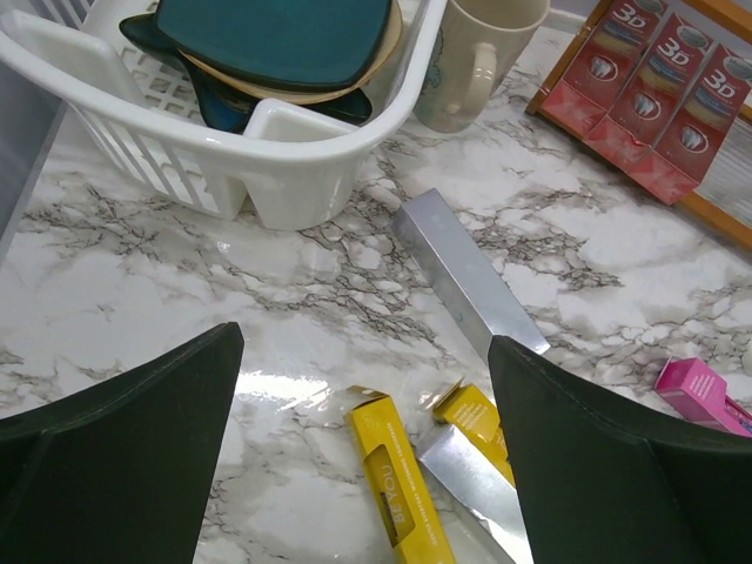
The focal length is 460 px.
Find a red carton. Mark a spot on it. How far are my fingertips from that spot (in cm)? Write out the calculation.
Where the fingertips would meet: pixel (359, 345), depth ≈ 14.9 cm
Red carton: pixel (581, 99), depth ≈ 44.5 cm
Ahead = object depth − fingertip depth = 44.5 − 14.9 = 29.6 cm
Right of the fingertips ≈ 20.4 cm
Down from the fingertips ≈ -20.3 cm
Distance = √(ahead² + right² + down²) = √(29.6² + 20.4² + (-20.3)²) = 41.3 cm
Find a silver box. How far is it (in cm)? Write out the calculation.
Pixel: (455, 267)
Edge pixels: (442, 300), (492, 264)
Span in the image = √((492 − 442)² + (300 − 264)²) = 62 px
Actual span ≈ 5.3 cm
Depth = focal length × actual span / span in the image = 460 × 5.3 / 62 = 39.3 cm
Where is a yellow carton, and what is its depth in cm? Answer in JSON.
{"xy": [395, 478], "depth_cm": 33.2}
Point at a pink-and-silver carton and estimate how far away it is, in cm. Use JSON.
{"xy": [687, 384], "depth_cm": 39.6}
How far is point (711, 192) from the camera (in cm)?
50.1
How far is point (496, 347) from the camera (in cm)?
14.0
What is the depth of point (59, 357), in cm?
35.1
